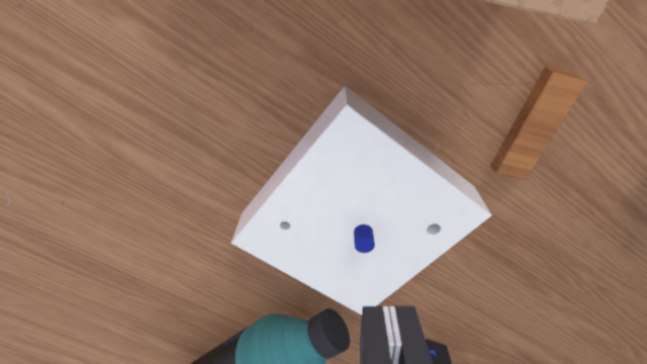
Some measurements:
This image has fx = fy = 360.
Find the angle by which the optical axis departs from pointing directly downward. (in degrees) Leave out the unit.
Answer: 31
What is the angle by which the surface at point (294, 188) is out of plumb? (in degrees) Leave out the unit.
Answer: 90
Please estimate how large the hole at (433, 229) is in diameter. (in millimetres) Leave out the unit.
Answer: 8
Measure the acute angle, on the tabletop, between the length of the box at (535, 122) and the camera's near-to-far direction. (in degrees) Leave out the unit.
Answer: 11
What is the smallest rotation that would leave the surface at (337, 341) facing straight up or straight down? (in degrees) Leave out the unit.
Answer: 89
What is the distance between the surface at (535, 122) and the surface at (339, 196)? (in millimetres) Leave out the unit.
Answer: 112
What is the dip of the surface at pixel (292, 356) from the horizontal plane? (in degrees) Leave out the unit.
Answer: 50
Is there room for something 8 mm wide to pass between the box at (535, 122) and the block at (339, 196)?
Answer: Yep.
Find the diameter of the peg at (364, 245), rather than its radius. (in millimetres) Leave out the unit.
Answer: 12
